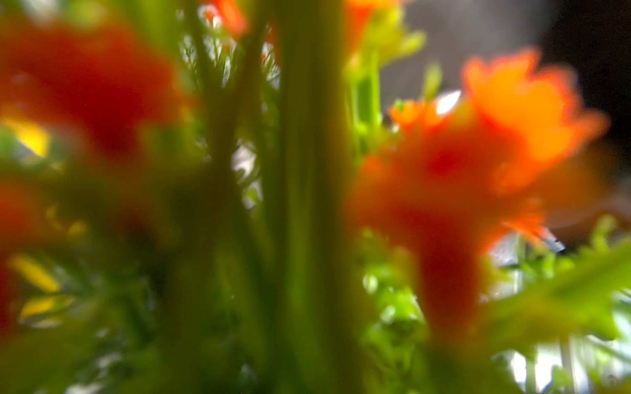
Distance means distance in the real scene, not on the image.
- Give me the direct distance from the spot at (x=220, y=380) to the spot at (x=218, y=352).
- about 2.3 cm
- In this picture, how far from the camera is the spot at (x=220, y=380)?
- about 5.9 cm
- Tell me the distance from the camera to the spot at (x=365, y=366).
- about 4.7 cm
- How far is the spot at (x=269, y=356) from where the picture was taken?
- about 4.5 cm
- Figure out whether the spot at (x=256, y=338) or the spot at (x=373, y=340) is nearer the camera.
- the spot at (x=256, y=338)
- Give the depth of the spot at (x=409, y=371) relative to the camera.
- about 4.9 cm
